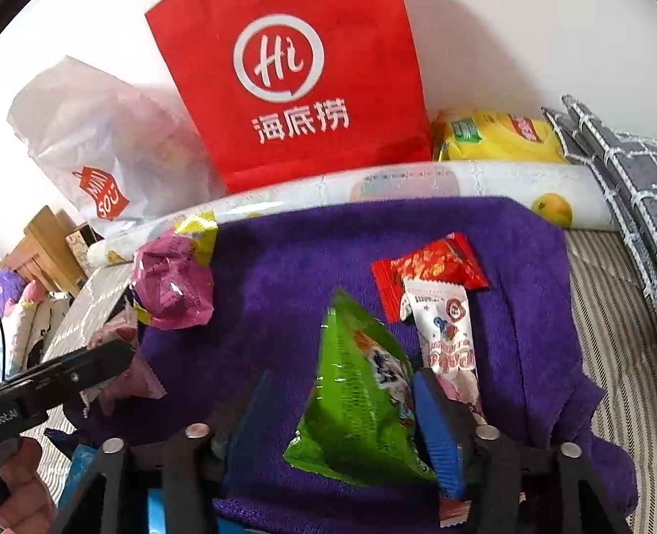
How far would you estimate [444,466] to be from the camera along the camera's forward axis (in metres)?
0.07

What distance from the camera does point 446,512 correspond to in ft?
0.29

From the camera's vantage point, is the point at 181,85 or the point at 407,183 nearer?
the point at 407,183

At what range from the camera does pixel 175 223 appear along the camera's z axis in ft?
0.93

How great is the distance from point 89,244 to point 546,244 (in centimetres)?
90.8

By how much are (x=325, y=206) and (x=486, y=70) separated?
0.27 meters

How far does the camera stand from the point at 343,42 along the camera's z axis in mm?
185

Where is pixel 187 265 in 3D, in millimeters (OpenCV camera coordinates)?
(-108, -3, 212)

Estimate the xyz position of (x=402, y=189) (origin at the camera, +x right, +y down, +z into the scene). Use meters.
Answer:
(0.053, -0.058, 0.212)

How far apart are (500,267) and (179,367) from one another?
0.762ft

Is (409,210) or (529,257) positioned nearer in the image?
(529,257)

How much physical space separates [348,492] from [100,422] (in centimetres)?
20.0

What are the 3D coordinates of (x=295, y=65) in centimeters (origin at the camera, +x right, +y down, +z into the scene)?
(-2.9, -16.9, 20.8)

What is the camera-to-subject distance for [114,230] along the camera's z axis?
350 millimetres

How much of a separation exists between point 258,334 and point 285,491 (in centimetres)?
10.4

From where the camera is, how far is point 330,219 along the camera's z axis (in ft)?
0.74

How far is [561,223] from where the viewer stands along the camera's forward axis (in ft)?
0.59

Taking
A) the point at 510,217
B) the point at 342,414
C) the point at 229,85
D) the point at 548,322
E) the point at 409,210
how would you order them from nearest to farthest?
the point at 342,414 < the point at 548,322 < the point at 510,217 < the point at 409,210 < the point at 229,85

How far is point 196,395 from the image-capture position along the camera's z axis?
0.17 m

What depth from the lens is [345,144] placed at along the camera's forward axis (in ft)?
0.83

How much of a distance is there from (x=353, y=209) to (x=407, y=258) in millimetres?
63

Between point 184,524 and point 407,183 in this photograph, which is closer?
point 184,524

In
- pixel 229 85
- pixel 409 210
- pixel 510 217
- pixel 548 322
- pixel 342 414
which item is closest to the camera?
pixel 342 414
